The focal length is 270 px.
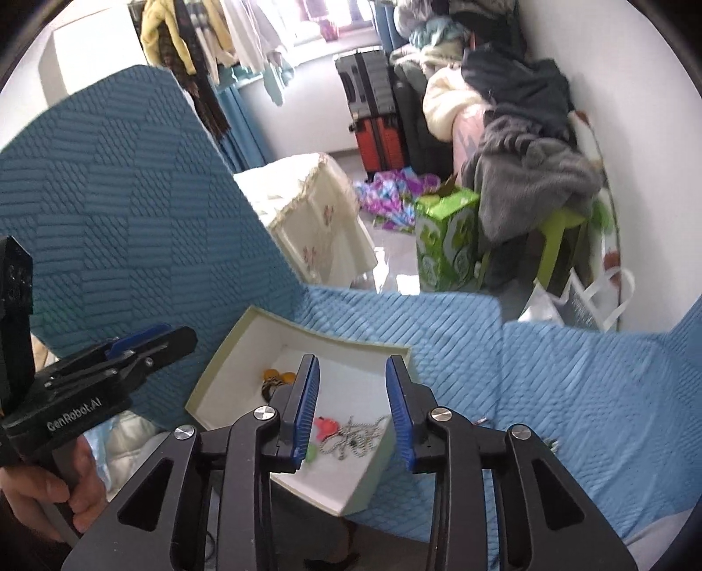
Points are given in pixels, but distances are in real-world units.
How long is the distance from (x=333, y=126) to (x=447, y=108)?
137.2cm

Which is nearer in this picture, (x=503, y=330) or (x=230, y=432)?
(x=230, y=432)

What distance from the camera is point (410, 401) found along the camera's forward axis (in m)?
0.09

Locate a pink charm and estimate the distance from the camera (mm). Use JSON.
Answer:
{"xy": [327, 426], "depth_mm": 328}

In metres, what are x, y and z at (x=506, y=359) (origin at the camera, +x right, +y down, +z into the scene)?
(0.217, 0.090, 0.316)

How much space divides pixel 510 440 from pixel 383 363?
9.69 inches

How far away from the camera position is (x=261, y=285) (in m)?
0.42

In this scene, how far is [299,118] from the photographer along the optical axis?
185.3cm

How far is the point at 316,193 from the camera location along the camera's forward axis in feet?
2.06

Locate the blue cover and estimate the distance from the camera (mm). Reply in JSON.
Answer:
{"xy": [549, 374], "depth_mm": 282}

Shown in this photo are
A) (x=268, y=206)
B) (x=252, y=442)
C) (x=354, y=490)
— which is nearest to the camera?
(x=252, y=442)

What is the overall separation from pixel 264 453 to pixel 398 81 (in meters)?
1.48

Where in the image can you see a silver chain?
(356, 435)

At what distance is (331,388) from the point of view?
14.44 inches

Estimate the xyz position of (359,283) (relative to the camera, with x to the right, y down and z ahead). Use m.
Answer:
(0.044, -0.034, 1.001)

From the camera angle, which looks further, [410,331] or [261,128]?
[261,128]

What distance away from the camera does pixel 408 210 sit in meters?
1.21

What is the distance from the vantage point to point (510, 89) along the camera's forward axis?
535mm

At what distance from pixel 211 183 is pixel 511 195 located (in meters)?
0.60

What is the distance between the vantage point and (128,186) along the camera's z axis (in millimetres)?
216
